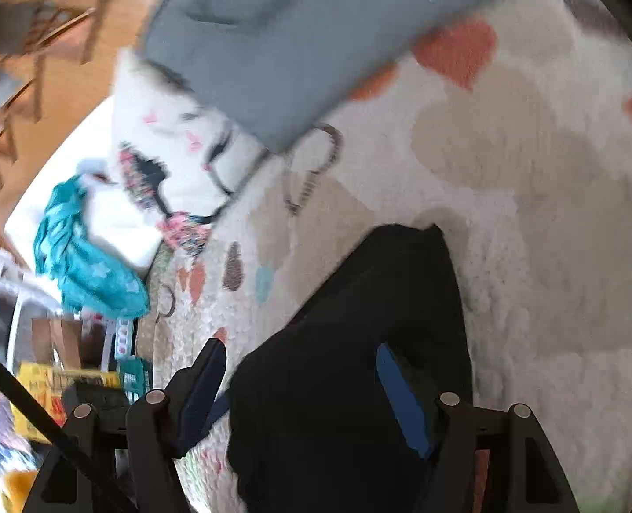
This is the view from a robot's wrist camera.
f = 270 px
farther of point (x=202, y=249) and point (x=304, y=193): Point (x=202, y=249)
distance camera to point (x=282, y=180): 13 inches
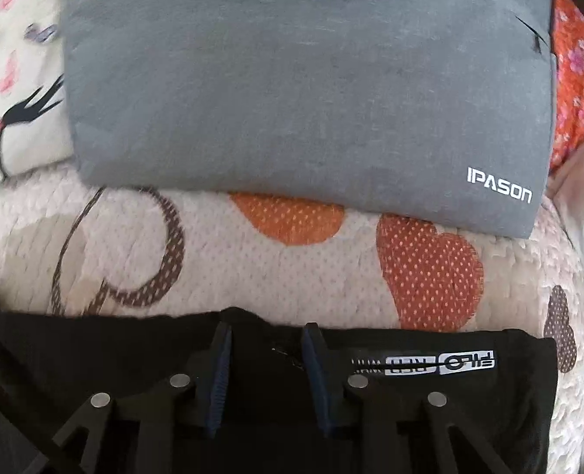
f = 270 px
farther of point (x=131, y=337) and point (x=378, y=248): Point (x=378, y=248)
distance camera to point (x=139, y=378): 4 inches
